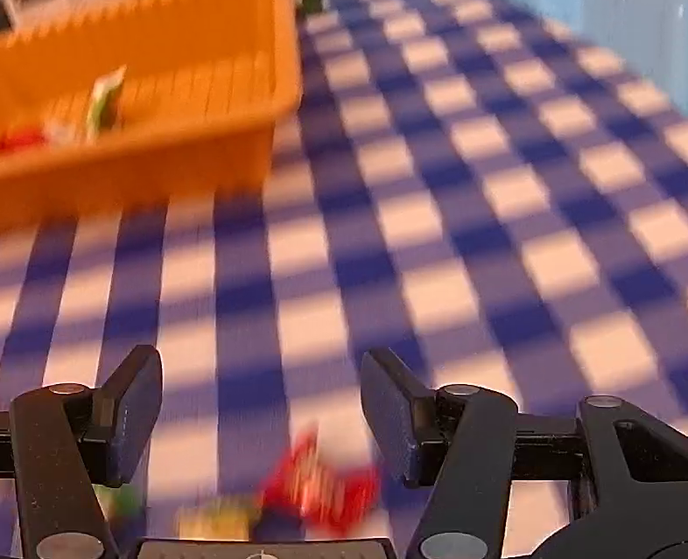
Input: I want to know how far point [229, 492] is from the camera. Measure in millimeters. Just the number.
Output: 223
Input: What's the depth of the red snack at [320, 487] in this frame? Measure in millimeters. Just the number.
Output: 204
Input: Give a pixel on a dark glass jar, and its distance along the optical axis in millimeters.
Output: Not in frame
